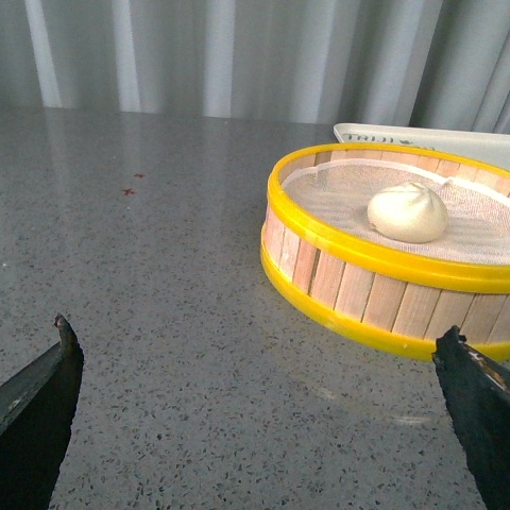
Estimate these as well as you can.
**In this picture, how far from the camera is the cream-white bun in cm? No need to be exact.**
31

**Is the steamer basket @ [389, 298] beyond where the jaws end up after a 30 cm advance along their pointing direction?**
no

**does the gripper need to shift right to line up with the steamer basket**
yes

